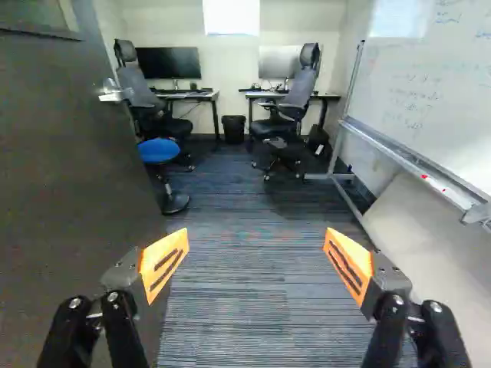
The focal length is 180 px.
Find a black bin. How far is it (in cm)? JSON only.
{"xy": [234, 127], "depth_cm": 285.8}
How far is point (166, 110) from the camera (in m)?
2.184
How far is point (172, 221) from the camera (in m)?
1.495
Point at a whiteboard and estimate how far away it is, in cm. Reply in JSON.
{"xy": [430, 85], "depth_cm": 81.5}
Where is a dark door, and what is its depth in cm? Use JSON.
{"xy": [70, 169], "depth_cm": 44.1}
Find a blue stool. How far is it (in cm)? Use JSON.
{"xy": [159, 150], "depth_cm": 128.4}
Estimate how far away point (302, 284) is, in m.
1.078
